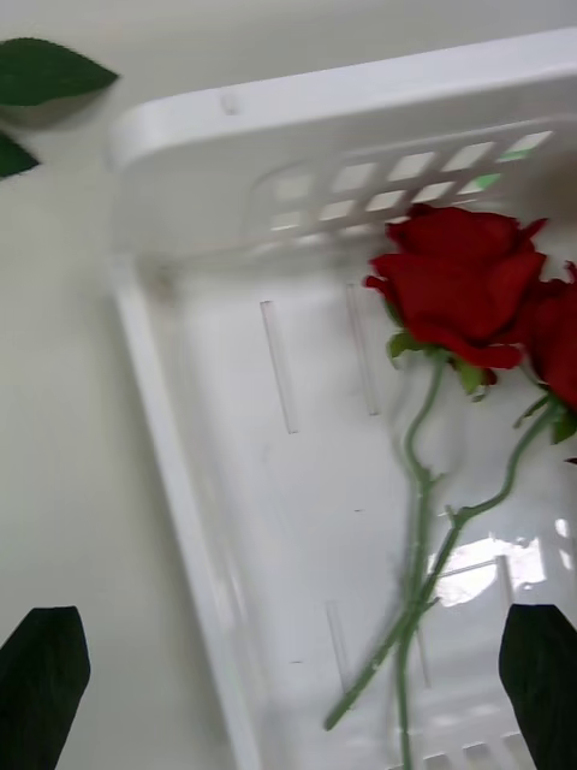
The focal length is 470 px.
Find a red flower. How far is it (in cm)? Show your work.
Pixel: (465, 284)
Opposite edges: (373, 260), (525, 297)
Size in the image = √((525 - 373)² + (297 - 260)²) = 156 px
True size ≈ 7.5 cm
Distance = focal length × true size / size in the image = 470 × 7.5 / 156 = 22.6 cm
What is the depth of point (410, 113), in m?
0.15
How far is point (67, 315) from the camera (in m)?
0.26
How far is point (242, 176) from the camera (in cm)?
17.0
